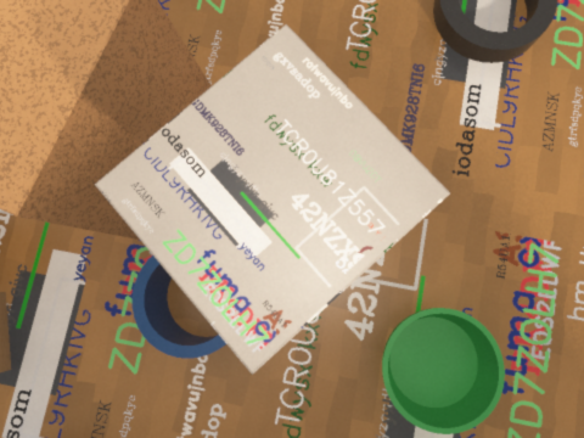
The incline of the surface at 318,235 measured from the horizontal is 0 deg.
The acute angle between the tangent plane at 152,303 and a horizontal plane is 90 deg.
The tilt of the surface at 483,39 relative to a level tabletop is 1 deg.
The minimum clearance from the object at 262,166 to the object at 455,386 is 6.2 cm.
